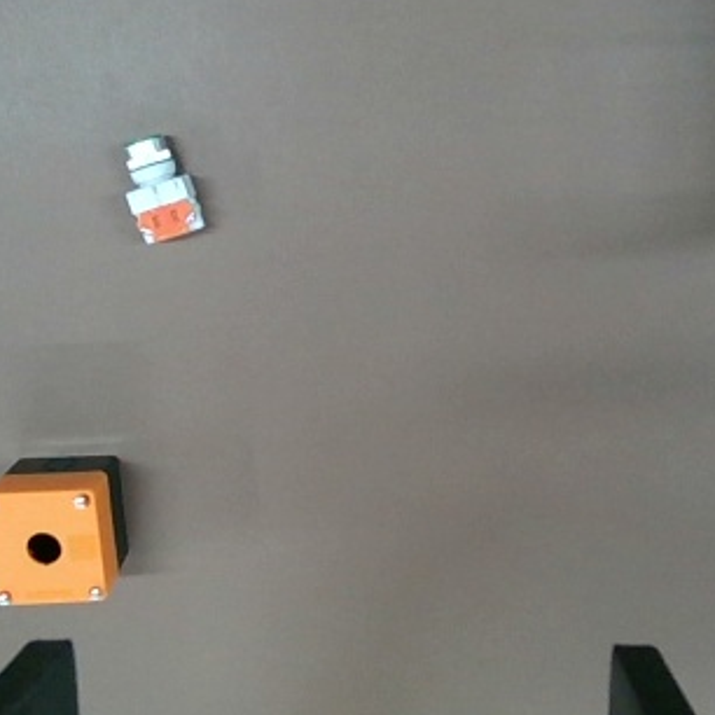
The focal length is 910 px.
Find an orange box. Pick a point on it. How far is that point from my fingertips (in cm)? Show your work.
Where the fingertips would meet: at (343, 695), depth ≈ 16.4 cm
Orange box: at (52, 512), depth ≈ 56.5 cm
Ahead = object depth − fingertip depth = 56.5 − 16.4 = 40.1 cm
Right of the fingertips ≈ -20.7 cm
Down from the fingertips ≈ 3.7 cm
Straight-line distance = √(ahead² + right² + down²) = √(40.1² + (-20.7)² + 3.7²) = 45.3 cm
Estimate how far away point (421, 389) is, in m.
0.62
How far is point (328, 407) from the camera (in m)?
0.62
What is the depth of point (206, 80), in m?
0.57
